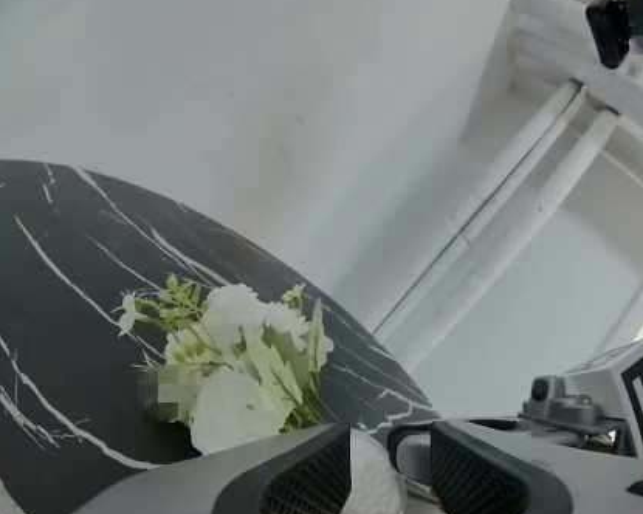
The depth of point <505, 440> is 4.4 cm.
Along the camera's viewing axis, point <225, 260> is 39.5 cm out.
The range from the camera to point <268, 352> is 14.2 cm.
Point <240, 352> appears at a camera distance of 14.3 cm.
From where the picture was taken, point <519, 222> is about 55.7 cm away.
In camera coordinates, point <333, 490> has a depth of 6.6 cm.
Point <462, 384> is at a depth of 66.1 cm.
